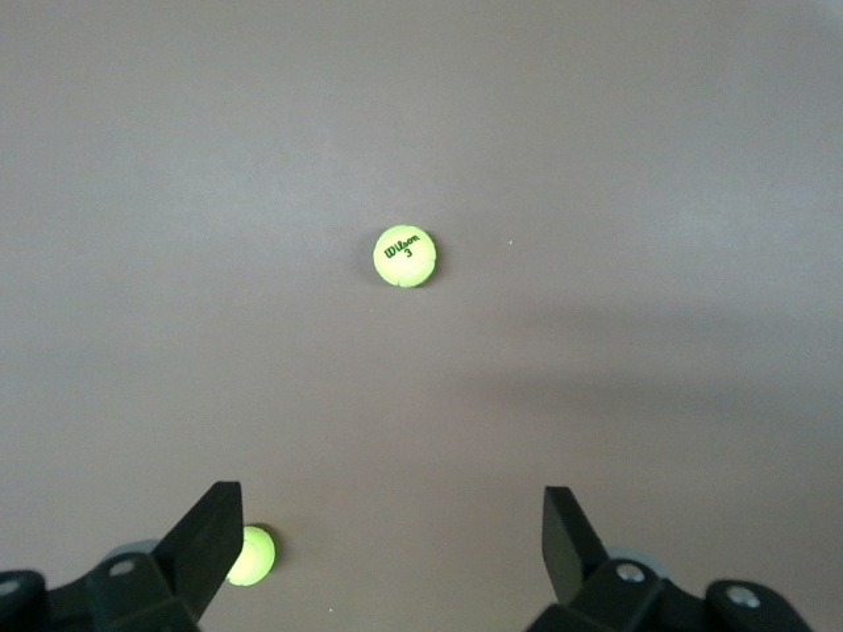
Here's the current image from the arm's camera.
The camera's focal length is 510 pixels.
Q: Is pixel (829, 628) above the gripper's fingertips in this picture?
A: no
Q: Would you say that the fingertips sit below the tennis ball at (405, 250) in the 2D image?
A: yes
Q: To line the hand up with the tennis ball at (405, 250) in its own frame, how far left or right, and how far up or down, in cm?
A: left by 1.2 and up by 10.4
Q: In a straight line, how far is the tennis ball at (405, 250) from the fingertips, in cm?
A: 40.1
